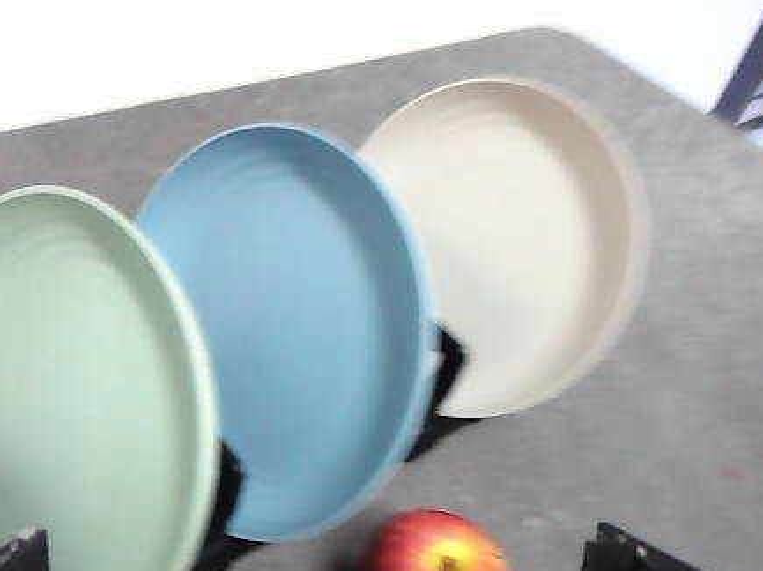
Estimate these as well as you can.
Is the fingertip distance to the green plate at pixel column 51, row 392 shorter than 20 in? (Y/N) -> Y
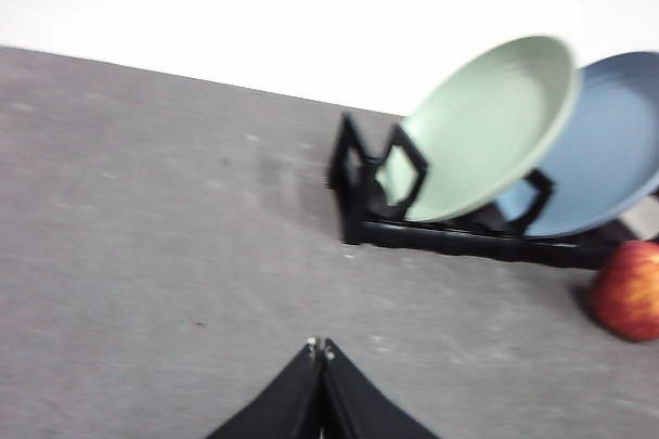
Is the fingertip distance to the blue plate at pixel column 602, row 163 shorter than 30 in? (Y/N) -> Y
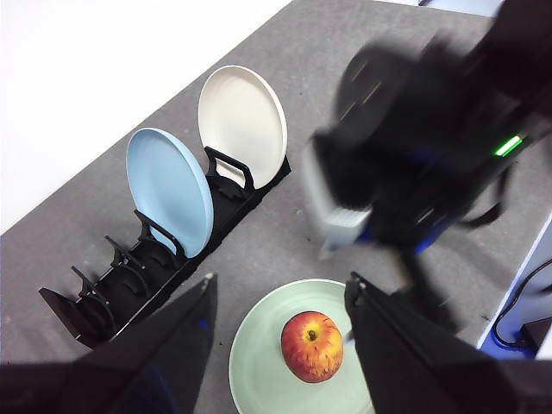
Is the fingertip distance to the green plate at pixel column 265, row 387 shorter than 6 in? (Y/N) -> N
